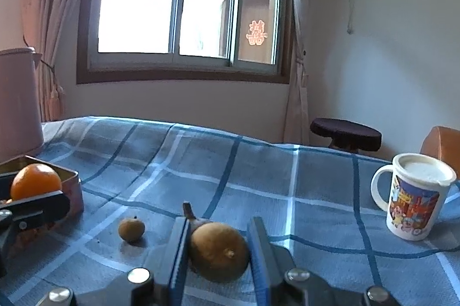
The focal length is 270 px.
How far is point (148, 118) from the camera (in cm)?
147.9
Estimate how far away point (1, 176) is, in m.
0.14
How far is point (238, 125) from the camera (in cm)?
205.6
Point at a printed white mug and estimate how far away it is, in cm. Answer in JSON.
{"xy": [415, 199], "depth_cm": 25.3}
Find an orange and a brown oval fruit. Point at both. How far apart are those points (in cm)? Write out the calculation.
Orange: at (36, 181), depth ≈ 13.8 cm
Brown oval fruit: at (219, 253), depth ≈ 9.9 cm
Difference across the image ≈ 11.6 cm
Depth difference = 13.8 − 9.9 = 3.9 cm
Distance = √(difference across the image² + depth difference²) = √(11.6² + 3.9²) = 12.2 cm
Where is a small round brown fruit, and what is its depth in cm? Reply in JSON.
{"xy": [131, 230], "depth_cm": 25.6}
